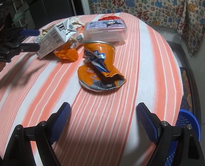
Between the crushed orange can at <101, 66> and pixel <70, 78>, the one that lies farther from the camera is pixel <70, 78>.
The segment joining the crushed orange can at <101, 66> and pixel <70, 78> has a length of 6 cm.
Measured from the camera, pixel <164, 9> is 54 cm away.
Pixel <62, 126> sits 9 cm from the camera.
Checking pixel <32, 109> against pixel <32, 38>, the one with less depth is pixel <32, 109>.
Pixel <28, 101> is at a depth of 14 cm.
